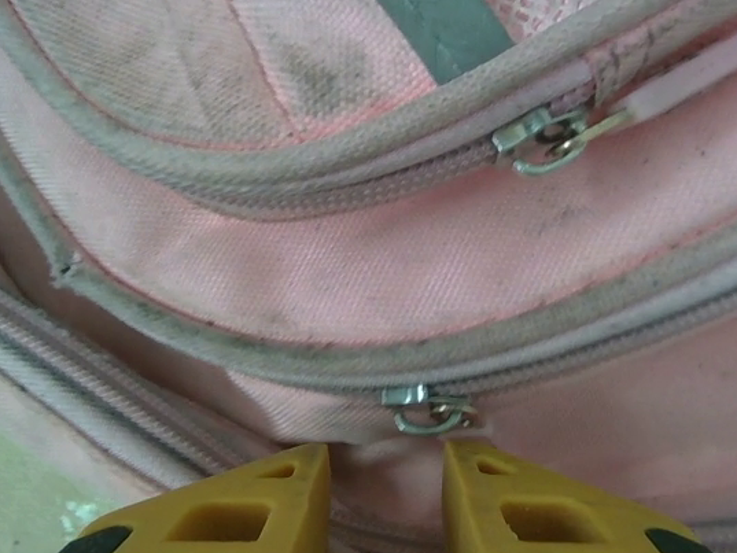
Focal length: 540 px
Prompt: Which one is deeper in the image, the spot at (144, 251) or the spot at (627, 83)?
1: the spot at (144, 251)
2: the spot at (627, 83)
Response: 1

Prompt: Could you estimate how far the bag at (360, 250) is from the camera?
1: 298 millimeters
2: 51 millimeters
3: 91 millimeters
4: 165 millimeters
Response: 3

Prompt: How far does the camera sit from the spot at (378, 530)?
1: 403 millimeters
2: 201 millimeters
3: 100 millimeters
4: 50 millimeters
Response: 3

